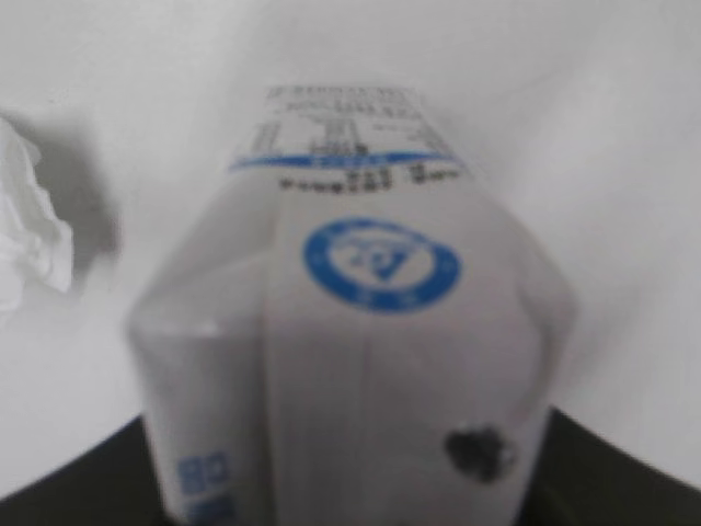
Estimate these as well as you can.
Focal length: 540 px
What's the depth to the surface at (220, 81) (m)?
0.128 m.
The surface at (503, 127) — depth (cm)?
13.6 cm.
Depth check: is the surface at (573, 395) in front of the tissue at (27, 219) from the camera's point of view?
No.
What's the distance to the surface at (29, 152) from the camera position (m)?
0.117 m.
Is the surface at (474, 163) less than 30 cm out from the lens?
Yes.
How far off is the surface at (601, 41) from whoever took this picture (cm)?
12.9 cm.
